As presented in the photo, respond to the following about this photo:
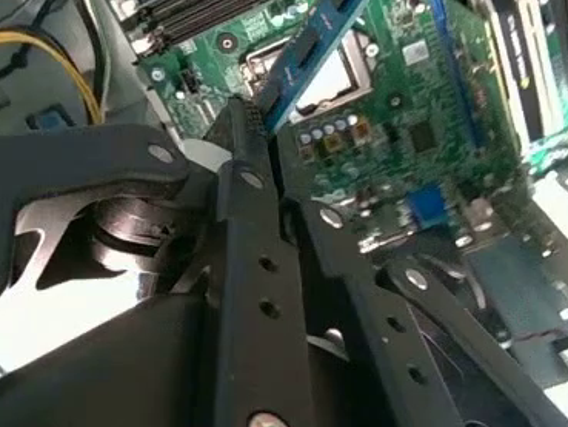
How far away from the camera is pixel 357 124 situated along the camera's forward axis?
1.202 feet

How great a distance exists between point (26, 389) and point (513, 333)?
0.288 metres

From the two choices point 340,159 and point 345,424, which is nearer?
point 345,424

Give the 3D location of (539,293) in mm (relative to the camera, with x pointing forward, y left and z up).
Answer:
(337, -132, -41)

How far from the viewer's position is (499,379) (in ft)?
0.353

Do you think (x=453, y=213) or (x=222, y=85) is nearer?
(x=222, y=85)

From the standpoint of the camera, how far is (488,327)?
295mm

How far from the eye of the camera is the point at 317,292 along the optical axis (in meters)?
0.111

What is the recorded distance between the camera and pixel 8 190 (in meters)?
0.084

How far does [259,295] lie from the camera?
3.49 inches

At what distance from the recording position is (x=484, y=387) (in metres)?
0.108

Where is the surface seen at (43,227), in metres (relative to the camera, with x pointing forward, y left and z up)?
(0.093, 0.038, -0.002)

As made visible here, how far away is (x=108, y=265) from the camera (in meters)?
0.112

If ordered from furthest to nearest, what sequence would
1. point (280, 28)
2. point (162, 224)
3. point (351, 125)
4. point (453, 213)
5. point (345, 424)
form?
point (453, 213), point (351, 125), point (280, 28), point (162, 224), point (345, 424)

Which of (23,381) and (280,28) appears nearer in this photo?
(23,381)

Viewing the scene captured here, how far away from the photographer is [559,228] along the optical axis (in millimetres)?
368

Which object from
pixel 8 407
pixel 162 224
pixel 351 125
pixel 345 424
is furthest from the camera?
pixel 351 125

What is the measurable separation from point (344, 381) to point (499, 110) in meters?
0.247

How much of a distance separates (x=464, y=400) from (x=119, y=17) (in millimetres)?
279

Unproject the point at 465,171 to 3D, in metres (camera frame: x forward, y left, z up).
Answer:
(0.403, -0.114, 0.027)

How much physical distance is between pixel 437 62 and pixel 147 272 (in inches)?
11.30
